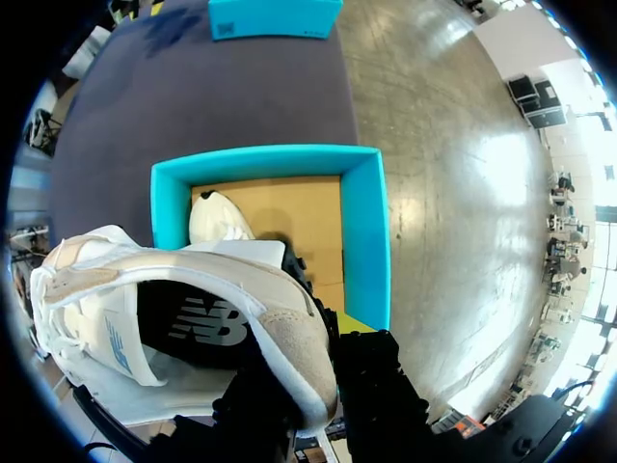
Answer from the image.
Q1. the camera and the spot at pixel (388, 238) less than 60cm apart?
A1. yes

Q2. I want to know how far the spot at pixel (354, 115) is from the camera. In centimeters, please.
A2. 38.7cm

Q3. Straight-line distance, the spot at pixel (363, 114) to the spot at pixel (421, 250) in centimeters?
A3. 109.1cm

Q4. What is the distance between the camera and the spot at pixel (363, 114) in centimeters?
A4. 120.6cm

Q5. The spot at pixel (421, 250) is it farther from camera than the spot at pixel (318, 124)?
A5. yes

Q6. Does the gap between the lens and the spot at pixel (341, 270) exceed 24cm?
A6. yes

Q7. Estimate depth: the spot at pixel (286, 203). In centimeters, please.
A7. 35.5cm

